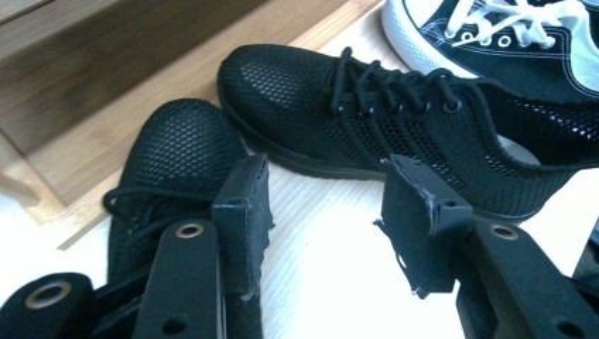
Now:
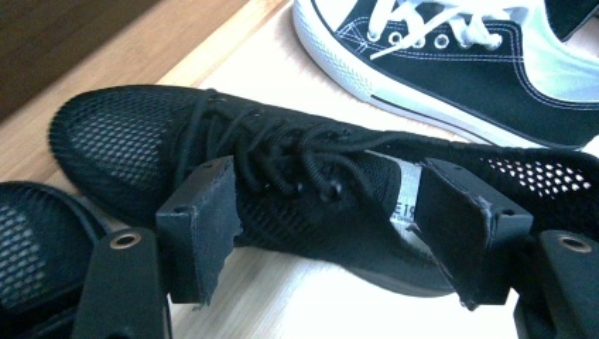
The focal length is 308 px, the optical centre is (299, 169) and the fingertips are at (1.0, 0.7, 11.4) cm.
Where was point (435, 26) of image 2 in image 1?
[501, 28]
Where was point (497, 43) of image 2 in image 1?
[551, 43]
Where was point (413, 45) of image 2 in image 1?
[480, 43]
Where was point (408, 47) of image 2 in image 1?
[477, 44]
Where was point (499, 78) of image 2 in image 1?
[548, 71]
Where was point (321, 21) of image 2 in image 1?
[409, 19]
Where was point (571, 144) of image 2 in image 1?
out of view
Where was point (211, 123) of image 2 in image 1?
[349, 68]
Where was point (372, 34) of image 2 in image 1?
[449, 32]
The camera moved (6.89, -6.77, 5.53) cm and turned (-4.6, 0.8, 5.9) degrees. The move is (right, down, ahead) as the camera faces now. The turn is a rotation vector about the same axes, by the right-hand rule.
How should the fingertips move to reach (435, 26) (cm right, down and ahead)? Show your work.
In image 1: (501, 28)
Lens distortion: small
With the camera's turn undone = (501, 28) rotated by (4.6, -0.8, -5.9) degrees = (486, -23)
Disparity in x = 486 − 435 = 51 px
Pixels from centre = 486 − 299 = 187 px
Depth = (focal length × move right − pixels from centre × move ahead) ÷ disparity = (308 × 6.89 − 187 × 5.53) ÷ 51 = (2122.12 − 1034.11) ÷ 51 = 1088.01 ÷ 51 = 21.3 cm
Right of the camera ≈ 9.6 cm
Down from the camera ≈ -10.1 cm
Offset = (right, down, depth) − fingertips = (9.6, -10.1, 21.3) − (1.0, 0.7, 11.4) = (8.6, -10.8, 9.9) cm
Between the fingers? no
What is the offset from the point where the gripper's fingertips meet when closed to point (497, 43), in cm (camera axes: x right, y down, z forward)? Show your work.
In image 1: (551, 43)
Lens distortion: small
With the camera's turn undone = (551, 43) rotated by (4.6, -0.8, -5.9) degrees = (538, -11)
Disparity in y = -11 − 43 = -54 px
Pixels from centre = -11 − 169 = -180 px
Depth = (focal length × move down − pixels from centre × move ahead) ÷ disparity = (308 × (-6.77) − (-180) × 5.53) ÷ (-54) = (-2085.16 − (-995.4)) ÷ (-54) = -1089.76 ÷ (-54) = 20.2 cm
Right of the camera ≈ 13.2 cm
Down from the camera ≈ -8.4 cm
Offset = (right, down, depth) − fingertips = (13.2, -8.4, 20.2) − (1.0, 0.7, 11.4) = (12.2, -9.1, 8.8) cm
Between the fingers? no
